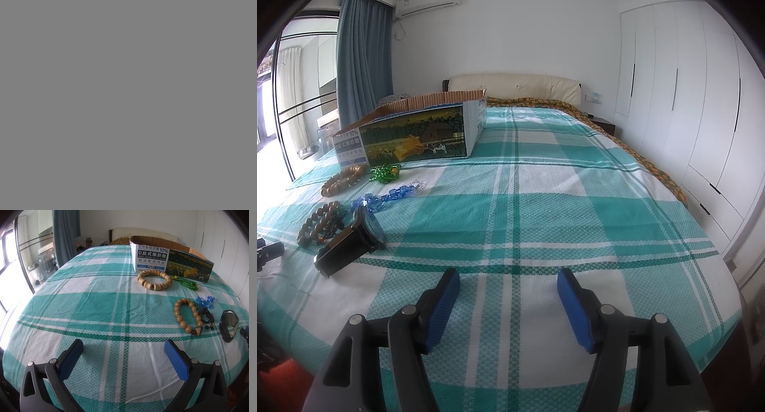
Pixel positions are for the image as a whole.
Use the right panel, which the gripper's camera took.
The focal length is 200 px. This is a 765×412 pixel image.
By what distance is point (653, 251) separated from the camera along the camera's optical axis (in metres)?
0.135

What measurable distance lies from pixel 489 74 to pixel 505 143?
2.252 meters

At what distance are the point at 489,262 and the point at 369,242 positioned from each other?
92mm

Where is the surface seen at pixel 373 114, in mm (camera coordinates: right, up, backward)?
(-334, 263, -348)

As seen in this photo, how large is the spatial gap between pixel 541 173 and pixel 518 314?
179mm

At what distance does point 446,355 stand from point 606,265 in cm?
12.2

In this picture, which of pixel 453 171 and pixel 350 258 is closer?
pixel 350 258

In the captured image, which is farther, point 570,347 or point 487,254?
point 487,254

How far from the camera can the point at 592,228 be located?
0.160 meters

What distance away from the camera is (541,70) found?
192.2 centimetres

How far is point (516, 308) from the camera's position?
0.107 meters

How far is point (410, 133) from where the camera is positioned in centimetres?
24.4

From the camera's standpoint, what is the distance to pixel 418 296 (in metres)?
0.110

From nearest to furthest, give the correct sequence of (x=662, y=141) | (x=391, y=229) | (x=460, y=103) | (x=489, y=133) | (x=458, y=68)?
(x=391, y=229)
(x=460, y=103)
(x=489, y=133)
(x=662, y=141)
(x=458, y=68)

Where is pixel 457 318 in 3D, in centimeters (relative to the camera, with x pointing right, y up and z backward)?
(-2.9, -5.8, -10.1)

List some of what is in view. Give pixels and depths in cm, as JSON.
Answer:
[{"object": "black watch", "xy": [349, 244], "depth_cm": 10.7}]

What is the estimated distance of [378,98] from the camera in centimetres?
176.1

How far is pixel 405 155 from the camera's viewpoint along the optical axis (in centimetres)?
26.7
